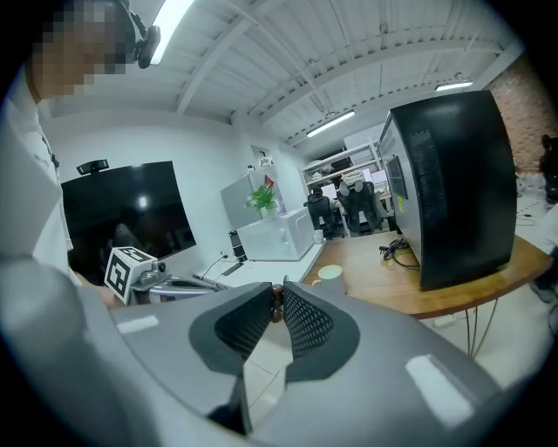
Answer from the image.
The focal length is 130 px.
[request] Find the depth of the point at 324,174. In metres, please. Answer in JSON.
[reply] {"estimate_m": 3.98}
[request] Tell me the distance between the point at 194,136 and the point at 275,106. In metres, please. Answer in JSON.
[reply] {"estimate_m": 1.65}
[request] Assess if the point at 296,270 is at a larger distance from the camera than the point at 275,106. Answer in JSON.
[reply] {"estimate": false}
[request] What's the camera's distance to the point at 169,251? In metres, please. Answer in JSON.
[reply] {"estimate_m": 0.76}
[request] Given the point at 168,248 and the point at 194,136, return the one farther from the camera. Answer in JSON.
[reply] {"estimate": "point at 194,136"}
